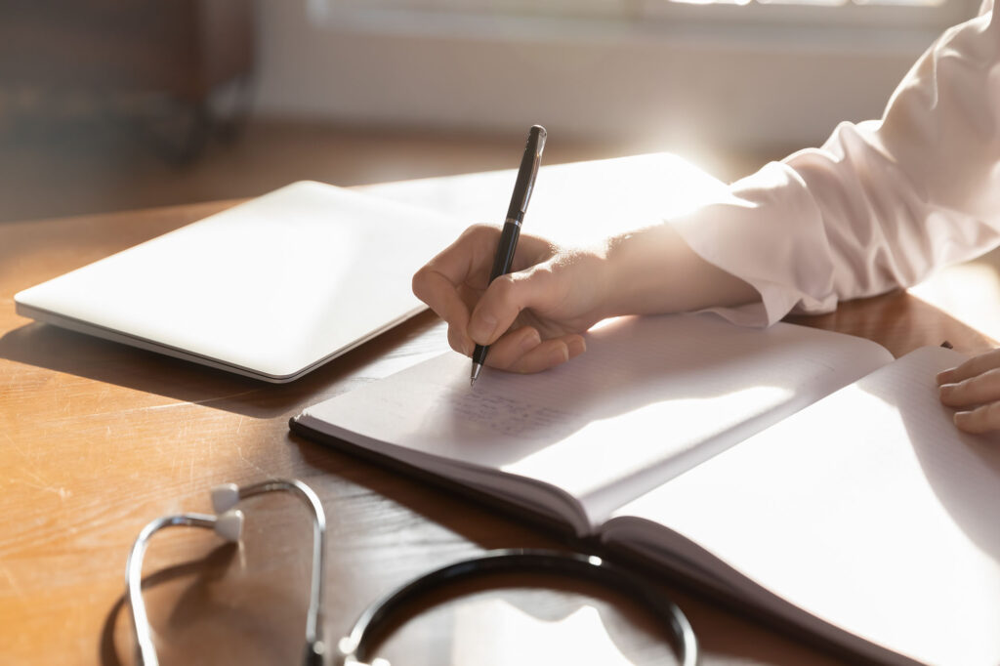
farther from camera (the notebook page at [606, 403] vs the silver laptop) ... silver laptop
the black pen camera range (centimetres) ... 69.1
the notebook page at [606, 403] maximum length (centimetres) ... 24.7
